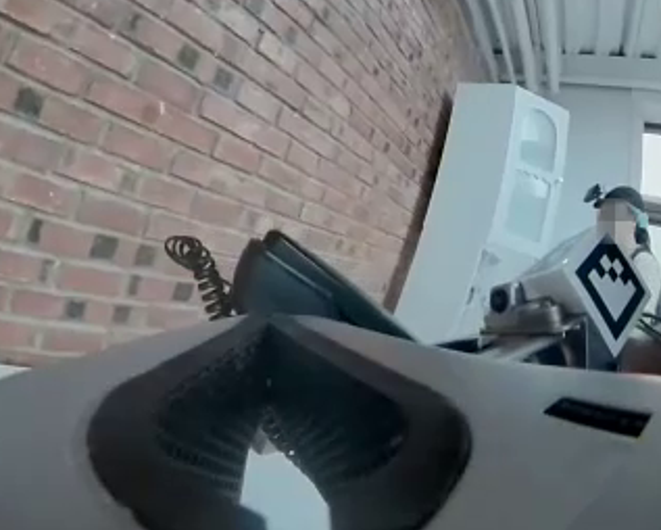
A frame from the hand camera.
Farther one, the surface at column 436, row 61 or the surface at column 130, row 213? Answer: The surface at column 436, row 61.
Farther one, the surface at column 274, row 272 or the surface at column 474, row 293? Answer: The surface at column 474, row 293.
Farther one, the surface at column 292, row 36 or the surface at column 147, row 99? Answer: The surface at column 292, row 36.
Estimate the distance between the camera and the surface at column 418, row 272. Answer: Approximately 133.6 cm.
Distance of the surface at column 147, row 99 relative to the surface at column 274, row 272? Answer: Approximately 41.9 cm.
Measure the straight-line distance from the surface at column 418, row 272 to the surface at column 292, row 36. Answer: Approximately 102.9 cm.
